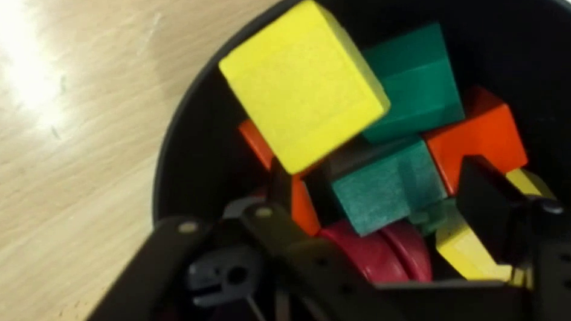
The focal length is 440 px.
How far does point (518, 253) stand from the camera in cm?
12.6

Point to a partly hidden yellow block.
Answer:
[469, 252]

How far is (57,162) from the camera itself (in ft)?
0.714

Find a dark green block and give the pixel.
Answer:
(416, 87)

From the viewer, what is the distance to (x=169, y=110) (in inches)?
8.13

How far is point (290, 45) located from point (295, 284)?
0.066m

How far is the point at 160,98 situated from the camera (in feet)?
0.670

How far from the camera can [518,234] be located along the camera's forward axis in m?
0.126

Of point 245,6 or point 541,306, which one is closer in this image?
point 541,306

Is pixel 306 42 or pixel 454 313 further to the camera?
pixel 306 42

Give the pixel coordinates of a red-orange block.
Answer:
(484, 132)

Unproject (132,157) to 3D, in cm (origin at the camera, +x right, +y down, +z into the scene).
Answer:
(-7.2, -0.1, 21.5)

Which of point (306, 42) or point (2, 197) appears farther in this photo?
point (2, 197)

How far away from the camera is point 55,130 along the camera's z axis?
0.695 feet

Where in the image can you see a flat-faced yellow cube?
(303, 87)

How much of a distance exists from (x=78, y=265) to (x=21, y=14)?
124mm

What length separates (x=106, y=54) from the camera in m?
0.198

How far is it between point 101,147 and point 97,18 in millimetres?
58

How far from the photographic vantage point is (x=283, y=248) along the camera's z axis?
0.098 m

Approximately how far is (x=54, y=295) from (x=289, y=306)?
19.5cm

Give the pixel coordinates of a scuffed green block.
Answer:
(390, 187)

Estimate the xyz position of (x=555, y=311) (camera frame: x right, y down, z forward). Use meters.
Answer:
(0.046, 0.026, 0.073)
